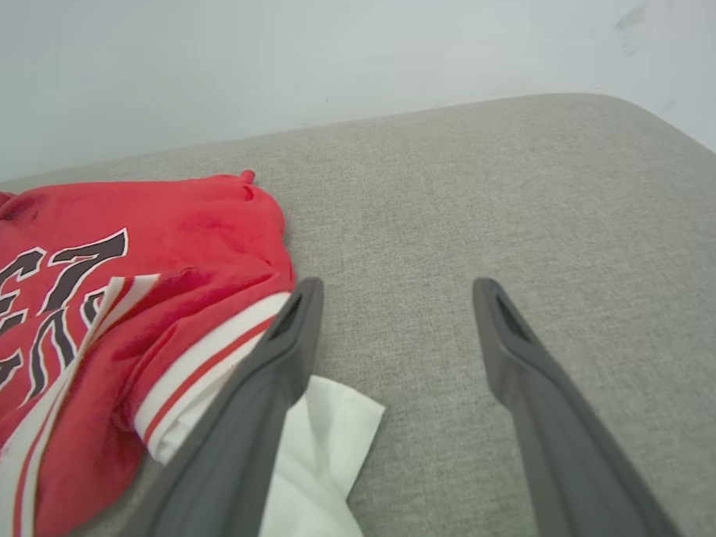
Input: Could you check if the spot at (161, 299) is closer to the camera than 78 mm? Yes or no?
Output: no
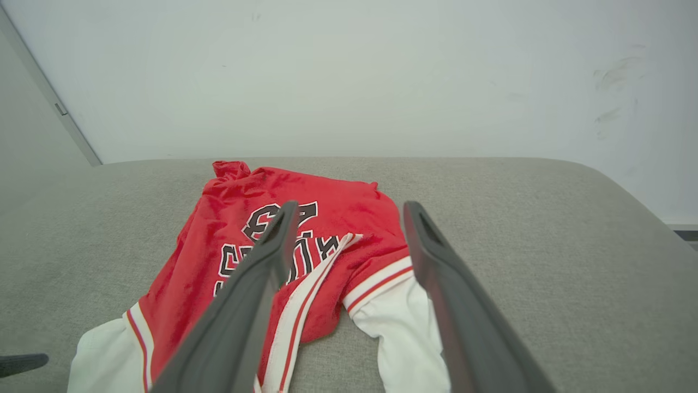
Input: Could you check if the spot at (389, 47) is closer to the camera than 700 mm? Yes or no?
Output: yes
